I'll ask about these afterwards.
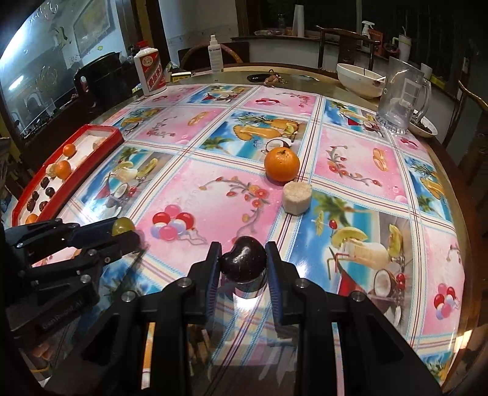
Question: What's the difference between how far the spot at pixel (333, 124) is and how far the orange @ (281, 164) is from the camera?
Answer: The spot at pixel (333, 124) is farther by 9.4 cm.

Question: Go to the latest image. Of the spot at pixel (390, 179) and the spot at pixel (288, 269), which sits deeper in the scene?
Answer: The spot at pixel (390, 179) is the farther one.

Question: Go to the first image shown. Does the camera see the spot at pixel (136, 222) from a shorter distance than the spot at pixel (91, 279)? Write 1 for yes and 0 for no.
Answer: 0

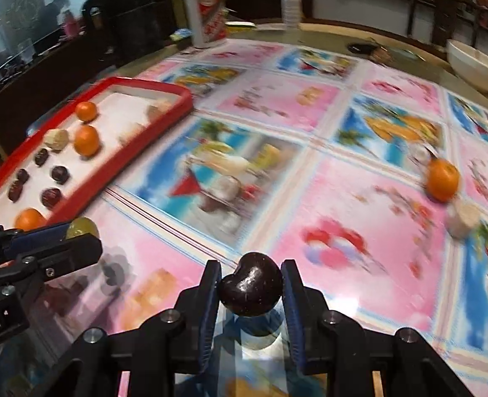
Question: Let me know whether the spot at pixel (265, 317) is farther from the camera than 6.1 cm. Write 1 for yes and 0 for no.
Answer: 1

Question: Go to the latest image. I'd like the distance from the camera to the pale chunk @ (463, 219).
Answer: I'd say 14.4 cm.

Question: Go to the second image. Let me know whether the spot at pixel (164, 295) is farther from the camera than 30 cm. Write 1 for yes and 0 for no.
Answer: 0

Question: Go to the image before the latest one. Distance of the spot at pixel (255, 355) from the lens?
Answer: Roughly 9.5 cm from the viewpoint.

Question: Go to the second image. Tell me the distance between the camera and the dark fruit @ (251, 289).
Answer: The camera is 10.2 cm from the dark fruit @ (251, 289).

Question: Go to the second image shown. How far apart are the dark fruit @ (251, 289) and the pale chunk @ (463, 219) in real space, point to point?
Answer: ~17.1 cm

